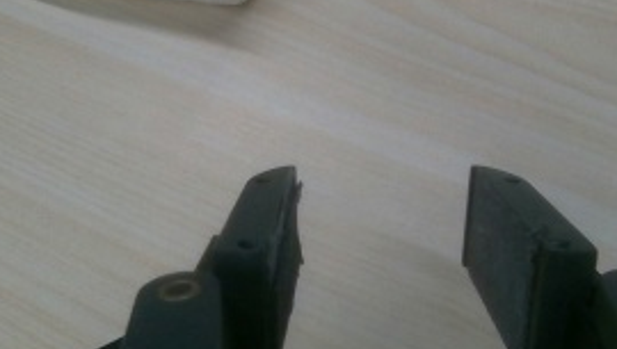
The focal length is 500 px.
Looking at this photo, is the spot at pixel (174, 76) or the spot at pixel (314, 281) farther from where the picture was taken?
Answer: spot at pixel (174, 76)
What's the camera depth reading for the spot at pixel (268, 144)? Use m.
Answer: 0.161
nearer the camera? the spot at pixel (490, 309) or the spot at pixel (485, 110)
Answer: spot at pixel (490, 309)
